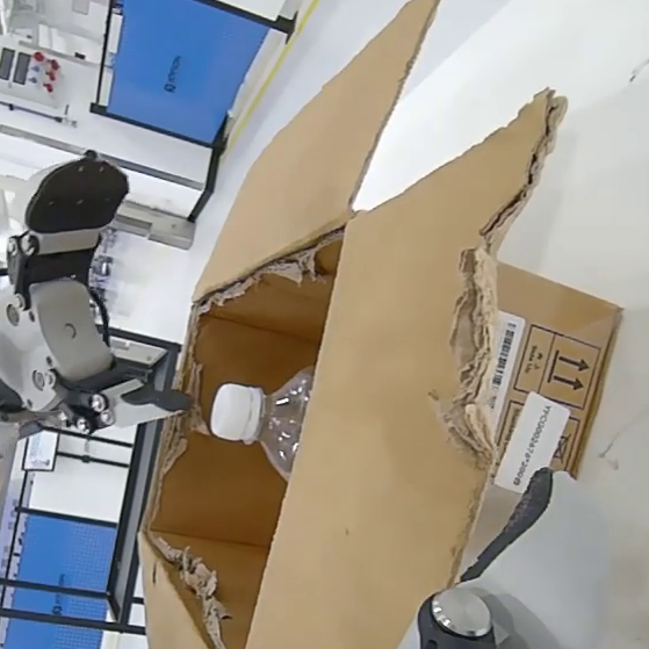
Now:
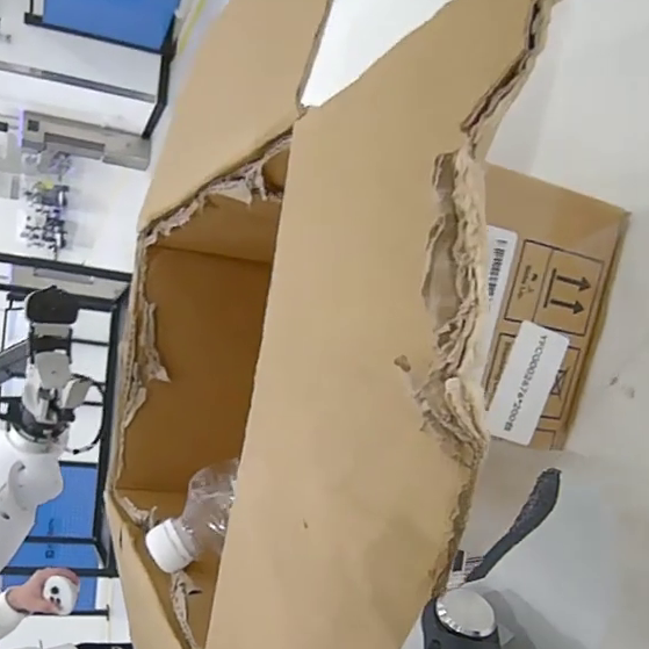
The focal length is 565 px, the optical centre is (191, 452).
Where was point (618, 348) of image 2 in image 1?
[612, 422]
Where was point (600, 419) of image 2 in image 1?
[597, 482]
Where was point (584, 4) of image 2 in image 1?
[587, 142]
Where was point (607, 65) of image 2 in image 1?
[608, 190]
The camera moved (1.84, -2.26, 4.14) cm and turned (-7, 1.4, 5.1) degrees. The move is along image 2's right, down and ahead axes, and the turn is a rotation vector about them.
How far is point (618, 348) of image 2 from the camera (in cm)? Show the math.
Match in image 1: (612, 422)
Lens distortion: too large to triangulate
Depth by eye ≈ 23.9 cm
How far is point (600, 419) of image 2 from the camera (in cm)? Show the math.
Match in image 1: (597, 482)
Lens distortion: too large to triangulate
Depth by eye ≈ 24.7 cm
